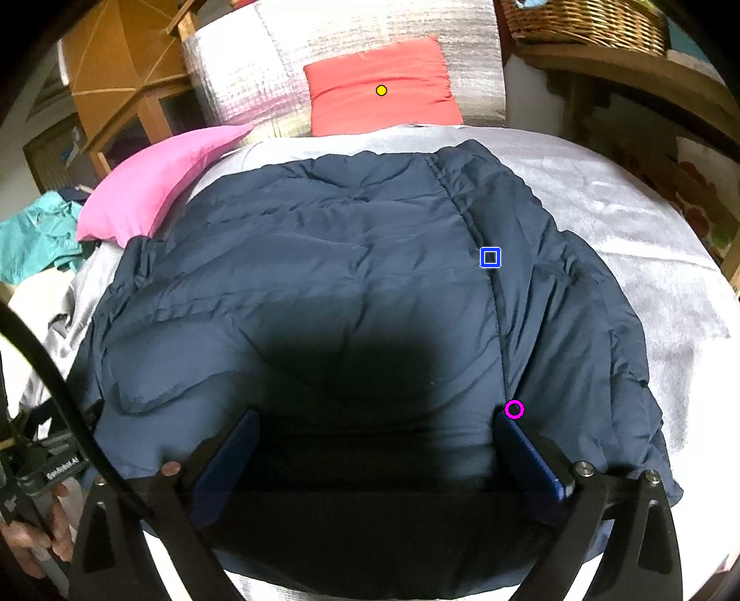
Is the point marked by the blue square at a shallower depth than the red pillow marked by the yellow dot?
Yes
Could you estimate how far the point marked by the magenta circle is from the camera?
94 millimetres
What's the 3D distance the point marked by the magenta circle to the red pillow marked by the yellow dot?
788 millimetres
